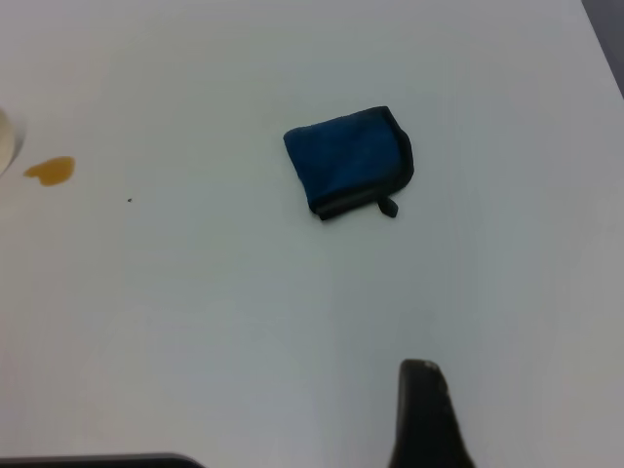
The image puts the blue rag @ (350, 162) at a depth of 57.0 cm.
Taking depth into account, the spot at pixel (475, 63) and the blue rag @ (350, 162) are 20.6 cm apart.
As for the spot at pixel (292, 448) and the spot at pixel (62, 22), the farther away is the spot at pixel (62, 22).
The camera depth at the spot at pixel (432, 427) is 9.7 cm.
